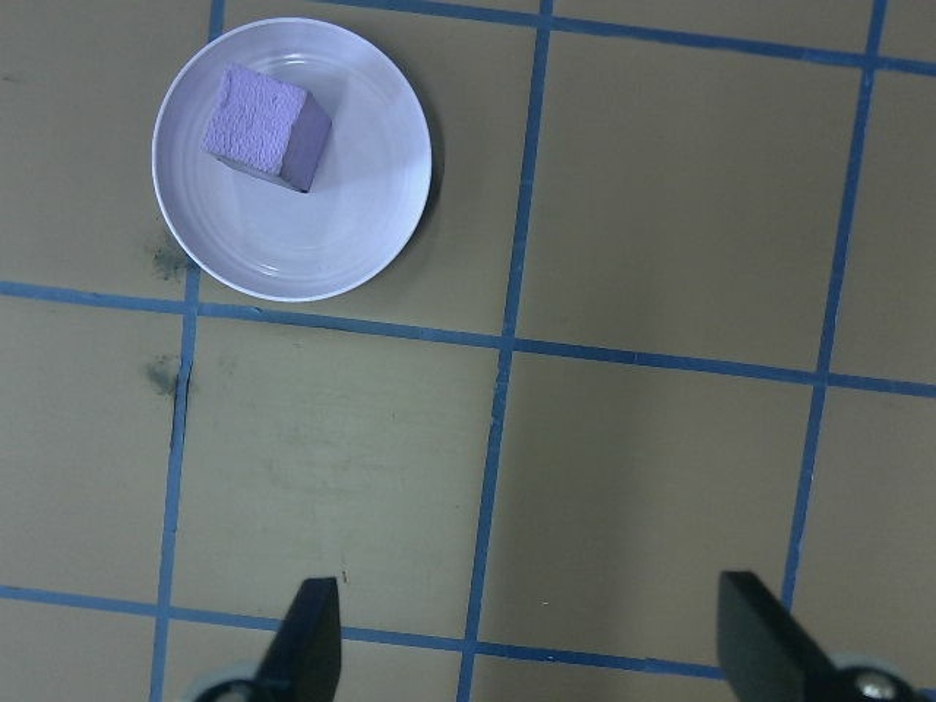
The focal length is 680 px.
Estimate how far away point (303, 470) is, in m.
0.52
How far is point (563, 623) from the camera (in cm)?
52.2
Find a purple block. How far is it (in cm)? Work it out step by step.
Pixel: (268, 127)
Endpoints: (216, 109), (322, 146)
Span in the image = sqrt((322 - 216)^2 + (146 - 109)^2) = 112 px
True span: about 7.5 cm
Depth = focal length * true span / span in the image = 680 * 7.5 / 112 = 45.5 cm
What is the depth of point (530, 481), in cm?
51.5
